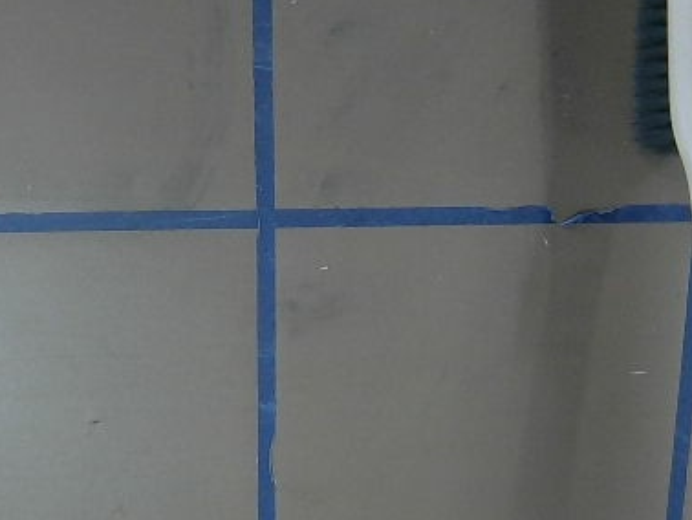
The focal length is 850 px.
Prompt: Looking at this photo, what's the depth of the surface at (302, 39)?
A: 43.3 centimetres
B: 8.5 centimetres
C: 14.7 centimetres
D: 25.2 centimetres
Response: A

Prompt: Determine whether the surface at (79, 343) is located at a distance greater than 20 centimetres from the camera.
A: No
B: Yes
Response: B

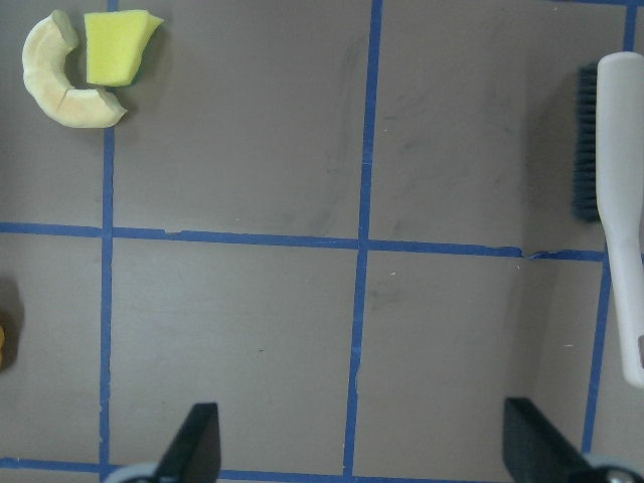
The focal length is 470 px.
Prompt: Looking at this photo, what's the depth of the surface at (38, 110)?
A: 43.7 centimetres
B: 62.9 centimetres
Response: A

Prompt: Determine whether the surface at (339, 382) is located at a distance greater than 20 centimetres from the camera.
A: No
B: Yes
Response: B

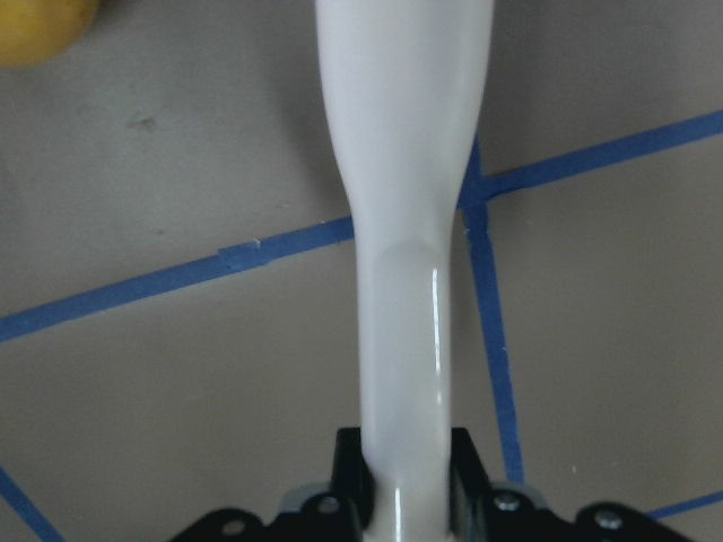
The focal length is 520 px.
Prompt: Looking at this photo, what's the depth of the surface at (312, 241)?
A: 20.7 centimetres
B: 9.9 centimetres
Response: A

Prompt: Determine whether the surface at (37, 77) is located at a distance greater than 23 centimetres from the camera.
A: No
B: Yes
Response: A

